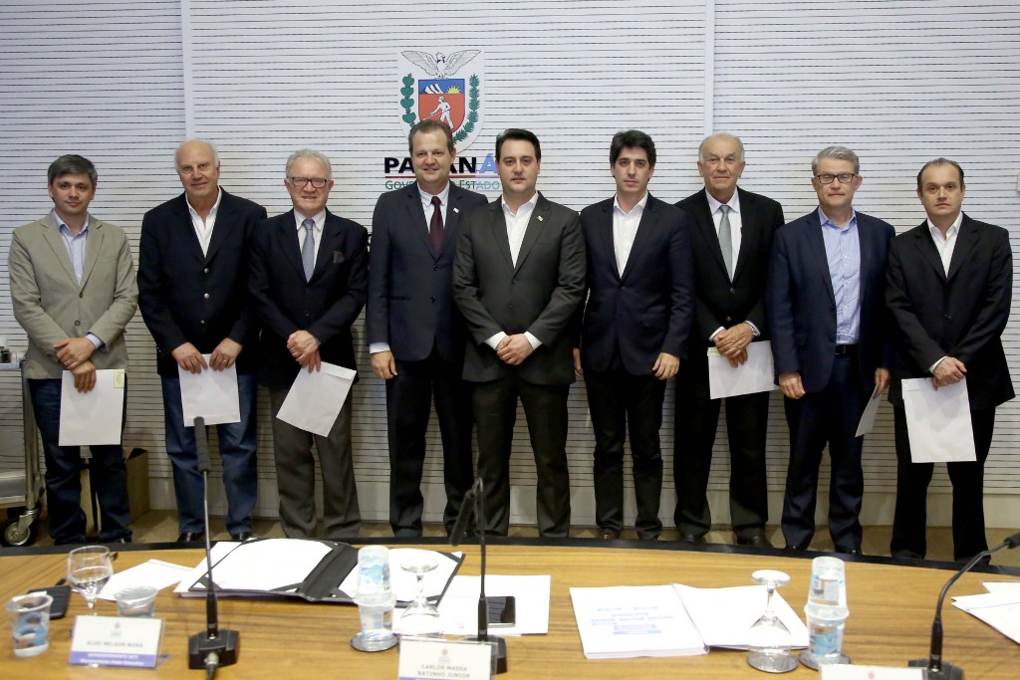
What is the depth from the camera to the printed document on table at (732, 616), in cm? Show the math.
Opposite edges: (672, 585), (807, 646)
Actual size across the line of sight ≈ 30.8 cm
Size in pixels = √((807 − 672)² + (646 − 585)²) = 148 px
Focal length ≈ 860 px
Distance from the camera = focal length × actual size ÷ size in pixels = 860 × 30.8 ÷ 148 = 179.0 cm
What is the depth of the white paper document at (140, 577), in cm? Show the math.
Opposite edges: (102, 589), (193, 569)
Actual size across the line of sight ≈ 21.7 cm
Size in pixels = √((193 − 102)² + (589 − 569)²) = 93 px
Distance from the camera = focal length × actual size ÷ size in pixels = 860 × 21.7 ÷ 93 = 200.7 cm
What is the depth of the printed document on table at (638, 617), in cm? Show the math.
Opposite edges: (576, 626), (693, 622)
Actual size across the line of sight ≈ 24.0 cm
Size in pixels = √((693 − 576)² + (626 − 622)²) = 117 px
Distance from the camera = focal length × actual size ÷ size in pixels = 860 × 24.0 ÷ 117 = 176.4 cm
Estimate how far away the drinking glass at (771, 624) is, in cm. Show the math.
Opposite edges: (772, 569), (772, 673)
Actual size across the line of sight ≈ 19.8 cm
Size in pixels = 673 − 569 = 104 px
Distance from the camera = focal length × actual size ÷ size in pixels = 860 × 19.8 ÷ 104 = 163.7 cm
